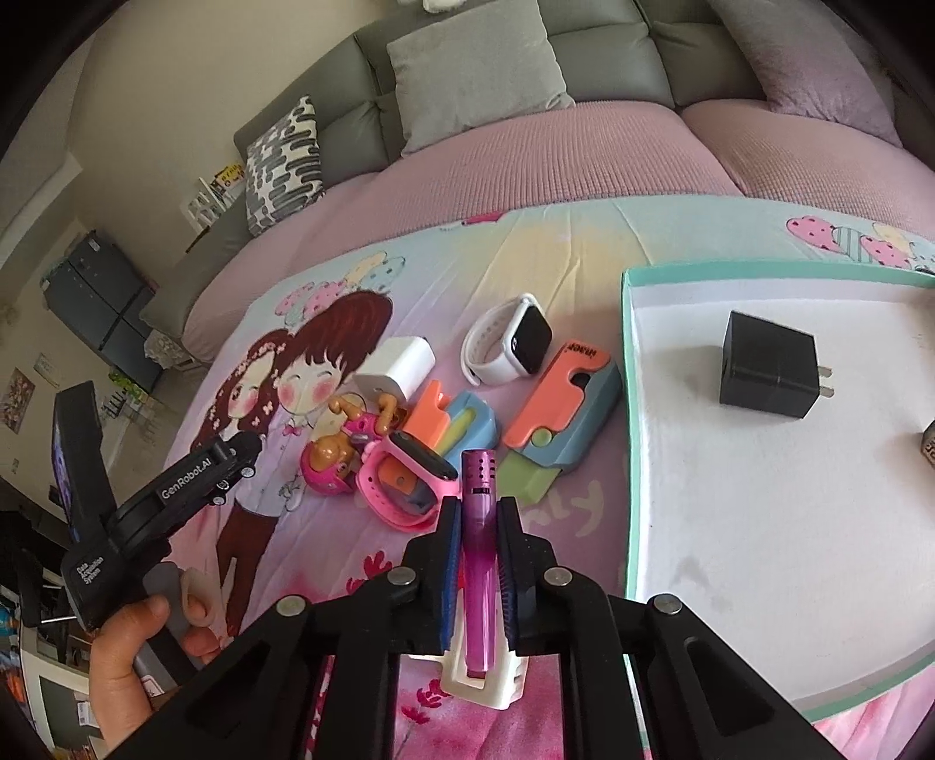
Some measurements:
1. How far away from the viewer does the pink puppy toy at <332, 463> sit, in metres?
0.209 m
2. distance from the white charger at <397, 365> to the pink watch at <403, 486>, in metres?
0.079 m
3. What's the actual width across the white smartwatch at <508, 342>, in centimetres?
6.1 cm
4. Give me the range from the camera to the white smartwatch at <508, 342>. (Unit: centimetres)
19.7 cm
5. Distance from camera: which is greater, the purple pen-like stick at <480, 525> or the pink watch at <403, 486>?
The pink watch
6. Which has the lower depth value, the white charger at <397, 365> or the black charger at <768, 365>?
The black charger
